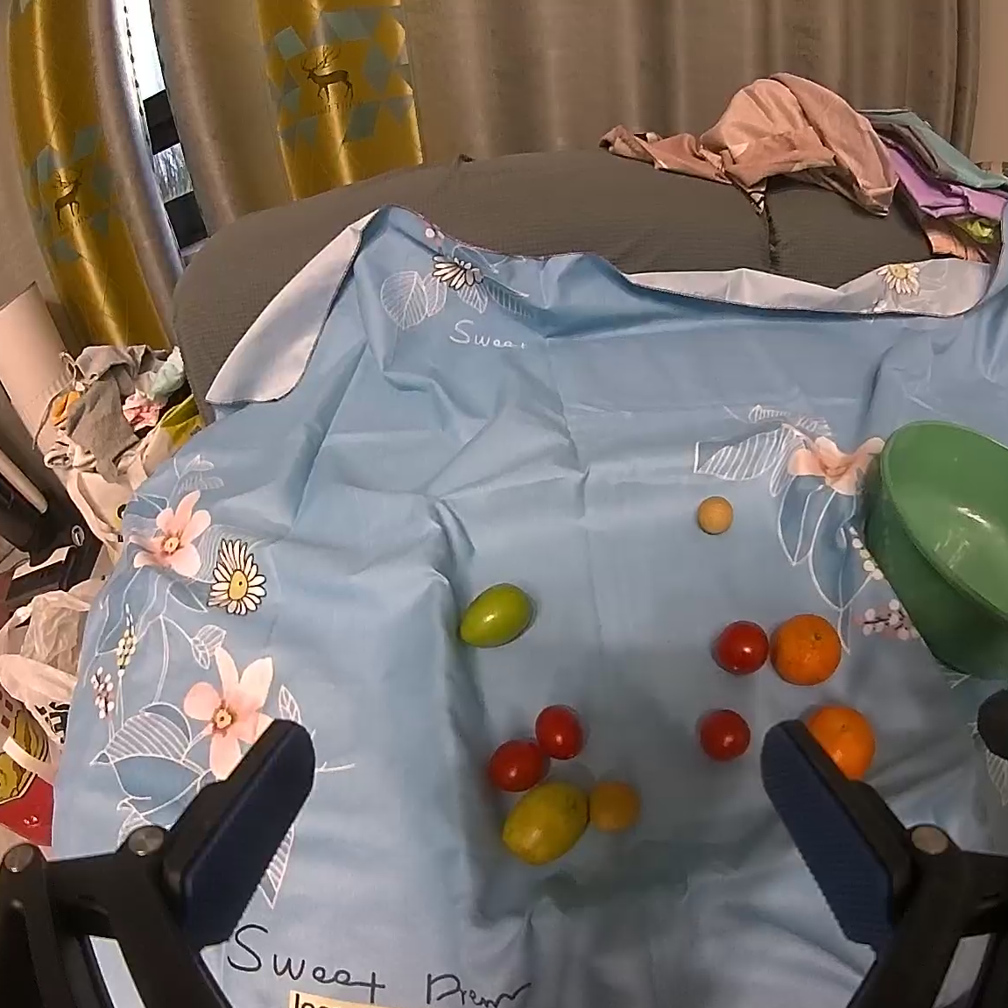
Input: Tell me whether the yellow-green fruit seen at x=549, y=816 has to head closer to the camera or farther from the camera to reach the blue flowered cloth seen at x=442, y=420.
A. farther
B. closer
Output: A
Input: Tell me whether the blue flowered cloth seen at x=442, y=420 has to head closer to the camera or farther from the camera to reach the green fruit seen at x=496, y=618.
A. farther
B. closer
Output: B
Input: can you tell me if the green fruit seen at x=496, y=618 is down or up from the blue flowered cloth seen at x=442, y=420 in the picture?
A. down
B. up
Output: A
